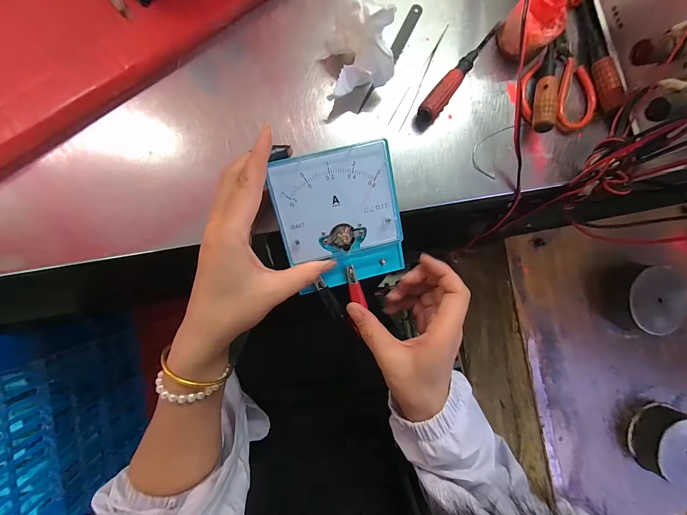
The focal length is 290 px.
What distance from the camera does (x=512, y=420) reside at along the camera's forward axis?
0.471 meters

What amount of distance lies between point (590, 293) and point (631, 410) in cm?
17.9

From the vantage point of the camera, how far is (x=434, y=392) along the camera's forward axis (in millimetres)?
247

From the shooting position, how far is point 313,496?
381 mm

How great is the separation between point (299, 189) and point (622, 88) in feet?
1.082

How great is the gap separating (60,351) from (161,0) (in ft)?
1.609

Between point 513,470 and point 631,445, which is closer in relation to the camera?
point 513,470

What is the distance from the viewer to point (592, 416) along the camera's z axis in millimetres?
420

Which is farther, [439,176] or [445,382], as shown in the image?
[439,176]

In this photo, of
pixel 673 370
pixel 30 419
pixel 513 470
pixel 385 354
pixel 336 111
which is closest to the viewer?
pixel 385 354

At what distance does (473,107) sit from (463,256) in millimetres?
293

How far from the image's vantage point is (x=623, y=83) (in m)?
0.292

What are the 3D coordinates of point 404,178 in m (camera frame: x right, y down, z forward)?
(0.059, -0.077, 0.285)

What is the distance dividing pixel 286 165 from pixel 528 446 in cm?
52.6

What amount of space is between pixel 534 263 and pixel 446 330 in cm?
26.3

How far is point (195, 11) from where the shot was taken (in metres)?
0.257

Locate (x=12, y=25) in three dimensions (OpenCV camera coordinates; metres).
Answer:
(-0.281, -0.197, 0.250)

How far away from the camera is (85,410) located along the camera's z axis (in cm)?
47.9

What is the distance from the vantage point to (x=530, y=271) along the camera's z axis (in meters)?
0.417

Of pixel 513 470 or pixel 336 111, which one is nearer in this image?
pixel 336 111

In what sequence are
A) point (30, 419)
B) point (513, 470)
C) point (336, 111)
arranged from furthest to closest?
point (30, 419)
point (513, 470)
point (336, 111)

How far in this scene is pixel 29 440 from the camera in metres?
0.385

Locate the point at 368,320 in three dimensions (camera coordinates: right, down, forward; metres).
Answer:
(0.021, 0.053, 0.249)
